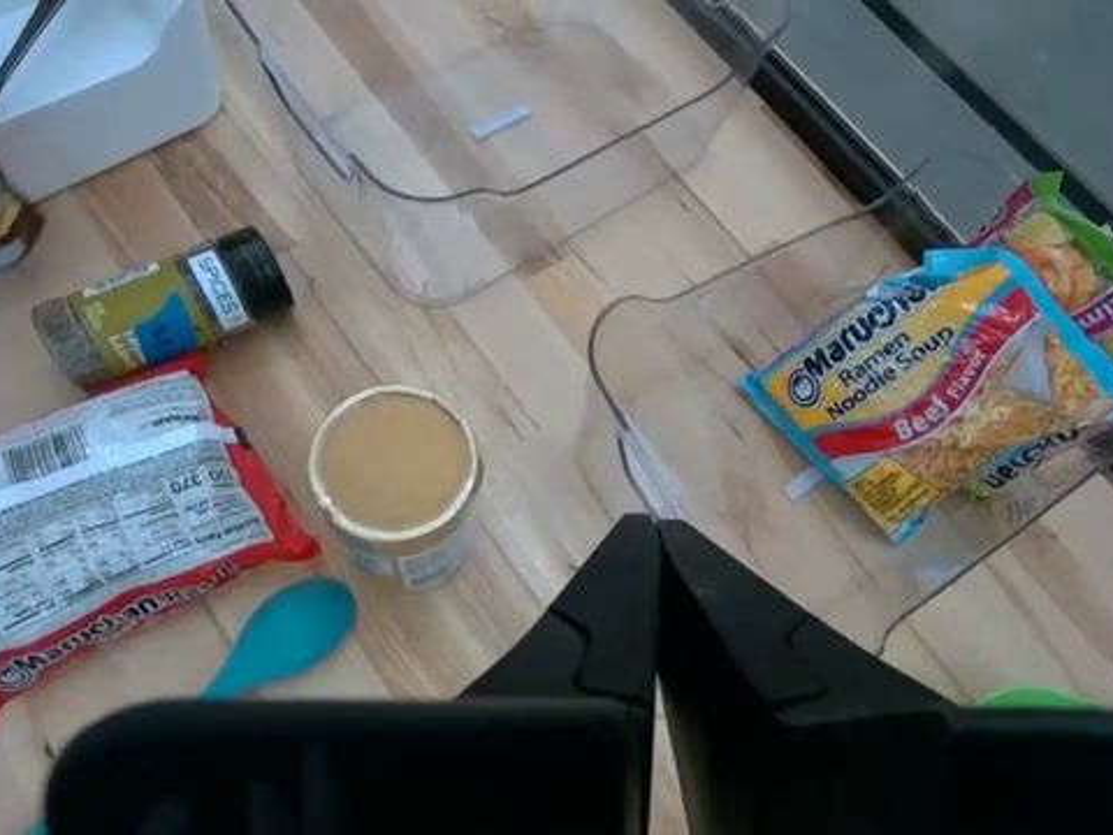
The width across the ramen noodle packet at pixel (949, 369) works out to 132 mm.
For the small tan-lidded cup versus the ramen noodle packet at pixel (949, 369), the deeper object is the ramen noodle packet.
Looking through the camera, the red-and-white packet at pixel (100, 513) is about 303 mm away.
